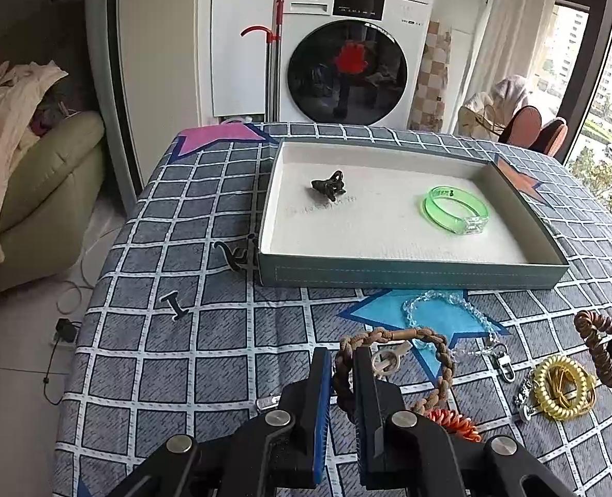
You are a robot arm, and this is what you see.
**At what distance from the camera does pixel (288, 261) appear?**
22.9 cm from the camera.

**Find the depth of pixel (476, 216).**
Roughly 30.4 cm from the viewpoint.

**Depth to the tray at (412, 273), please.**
Approximately 23.5 cm.

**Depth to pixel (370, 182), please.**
36.7 cm.

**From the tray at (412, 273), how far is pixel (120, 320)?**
Close to 23.7 cm.

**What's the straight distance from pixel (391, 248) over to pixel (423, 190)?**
Close to 12.4 cm.

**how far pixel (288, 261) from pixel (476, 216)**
Somewhere around 21.1 cm.

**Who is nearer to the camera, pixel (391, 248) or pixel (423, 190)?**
Pretty sure it's pixel (391, 248).

